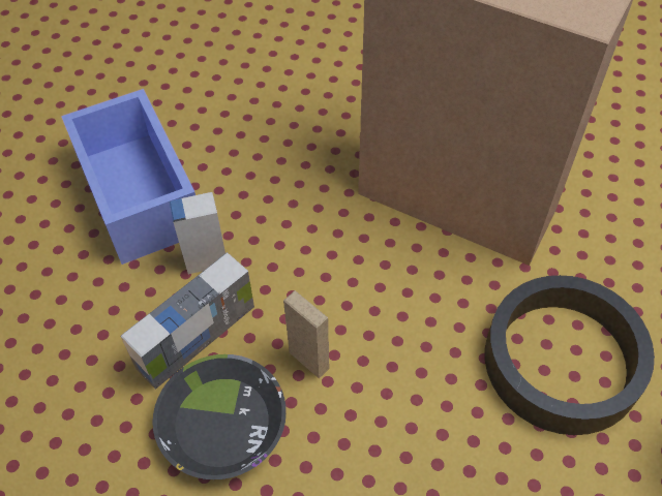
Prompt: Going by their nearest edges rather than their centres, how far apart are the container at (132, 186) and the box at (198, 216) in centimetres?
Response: Roughly 1.1 centimeters.

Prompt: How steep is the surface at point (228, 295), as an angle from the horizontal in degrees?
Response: Roughly 89 deg.

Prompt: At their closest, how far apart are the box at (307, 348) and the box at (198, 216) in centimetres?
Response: Roughly 7.5 centimeters.

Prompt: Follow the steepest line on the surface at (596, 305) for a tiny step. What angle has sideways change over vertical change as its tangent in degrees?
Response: Roughly 0 deg.

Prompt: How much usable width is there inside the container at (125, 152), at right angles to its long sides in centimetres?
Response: Roughly 4.7 centimeters.

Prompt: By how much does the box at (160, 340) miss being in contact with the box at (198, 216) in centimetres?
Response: Roughly 1.9 centimeters.

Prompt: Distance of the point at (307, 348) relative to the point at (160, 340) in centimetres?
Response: Roughly 8.3 centimeters.

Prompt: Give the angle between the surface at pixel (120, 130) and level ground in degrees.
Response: Roughly 90 deg.

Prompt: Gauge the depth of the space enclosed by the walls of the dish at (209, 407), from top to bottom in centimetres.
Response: Roughly 1.1 centimeters.

